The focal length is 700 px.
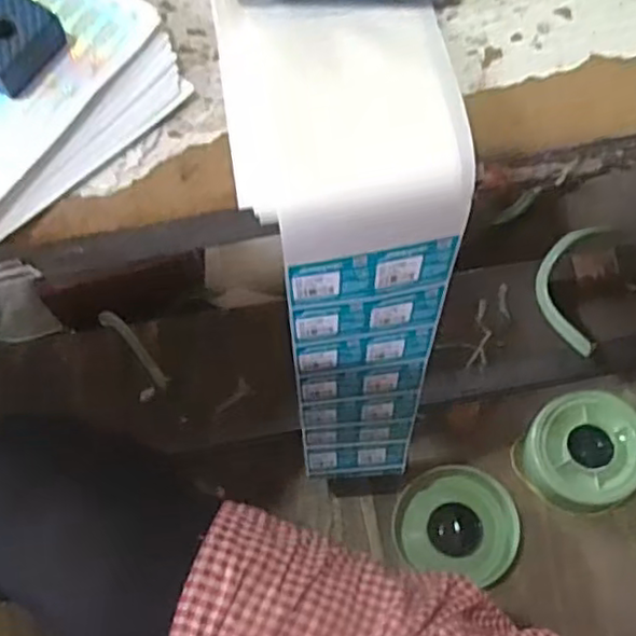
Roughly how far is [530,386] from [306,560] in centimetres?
57.3

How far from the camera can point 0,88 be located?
43.2 centimetres

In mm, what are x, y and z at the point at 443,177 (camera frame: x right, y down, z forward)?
(71, -74, 414)

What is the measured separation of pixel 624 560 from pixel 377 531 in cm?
32.5

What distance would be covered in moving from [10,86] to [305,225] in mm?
179

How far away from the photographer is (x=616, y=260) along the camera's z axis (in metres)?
1.02

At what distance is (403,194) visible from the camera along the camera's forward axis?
419 millimetres

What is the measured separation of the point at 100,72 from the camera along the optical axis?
44.0 cm

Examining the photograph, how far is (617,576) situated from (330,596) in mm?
578

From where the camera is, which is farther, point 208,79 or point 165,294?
point 165,294

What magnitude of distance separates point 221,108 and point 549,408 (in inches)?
24.87

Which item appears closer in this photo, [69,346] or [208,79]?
[208,79]

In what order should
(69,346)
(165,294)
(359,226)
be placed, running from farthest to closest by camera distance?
(165,294)
(69,346)
(359,226)

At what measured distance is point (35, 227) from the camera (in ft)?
1.36

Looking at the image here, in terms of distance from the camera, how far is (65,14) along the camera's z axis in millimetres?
453

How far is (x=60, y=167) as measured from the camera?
1.390 ft

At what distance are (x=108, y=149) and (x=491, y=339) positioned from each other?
0.69 metres

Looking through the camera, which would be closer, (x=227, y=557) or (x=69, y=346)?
(x=227, y=557)

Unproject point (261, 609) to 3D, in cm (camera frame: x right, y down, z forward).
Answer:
(-3.7, 19.1, 43.2)

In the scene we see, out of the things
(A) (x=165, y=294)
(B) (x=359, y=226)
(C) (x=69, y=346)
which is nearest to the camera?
(B) (x=359, y=226)

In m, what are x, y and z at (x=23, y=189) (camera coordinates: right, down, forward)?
(-0.163, -0.067, 0.415)

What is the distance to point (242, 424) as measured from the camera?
961 millimetres

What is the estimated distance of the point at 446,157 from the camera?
0.41 m
